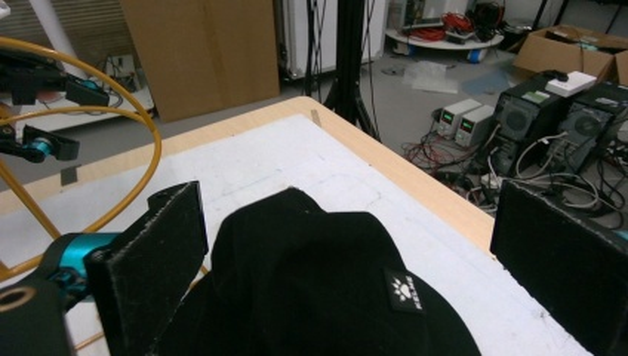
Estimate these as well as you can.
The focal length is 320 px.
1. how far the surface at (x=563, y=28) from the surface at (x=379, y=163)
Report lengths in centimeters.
261.1 cm
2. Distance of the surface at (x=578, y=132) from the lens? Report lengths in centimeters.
Around 129.4 cm.
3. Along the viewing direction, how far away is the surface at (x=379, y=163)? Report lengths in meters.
I'd say 0.492 m.
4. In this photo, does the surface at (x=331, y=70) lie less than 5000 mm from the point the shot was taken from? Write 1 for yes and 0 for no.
1
